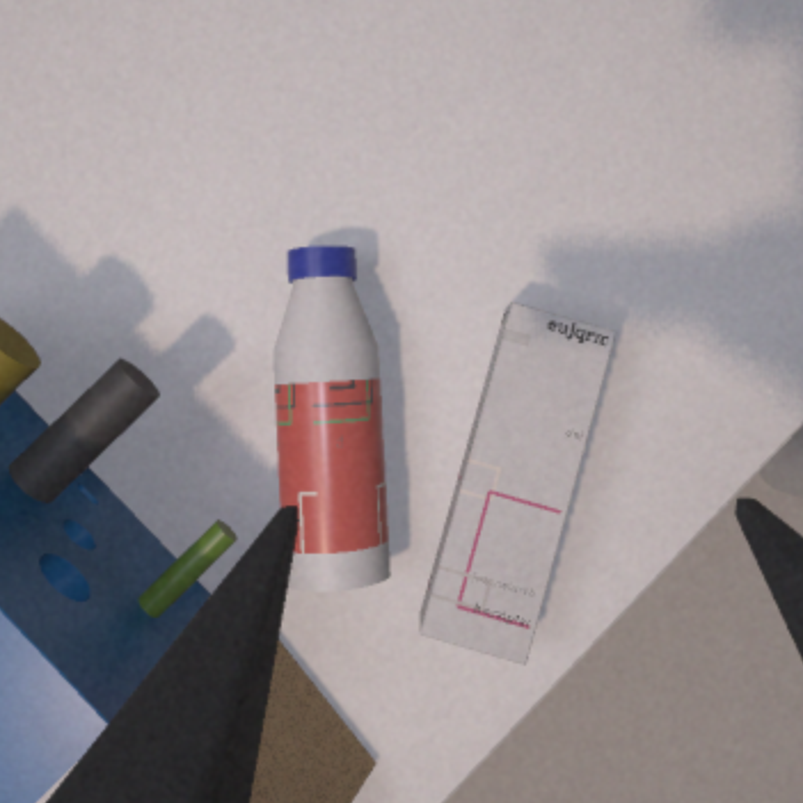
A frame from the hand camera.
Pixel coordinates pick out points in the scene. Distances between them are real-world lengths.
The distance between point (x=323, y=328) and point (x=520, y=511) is 4 inches.
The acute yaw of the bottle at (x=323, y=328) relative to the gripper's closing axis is 88 deg.
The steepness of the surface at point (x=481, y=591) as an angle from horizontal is 0 deg.
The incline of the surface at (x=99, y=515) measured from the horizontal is 90 deg.
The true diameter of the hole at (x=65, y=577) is 1 inch.
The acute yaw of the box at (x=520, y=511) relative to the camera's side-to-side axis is 74 deg.
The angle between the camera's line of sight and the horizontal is 88 deg.
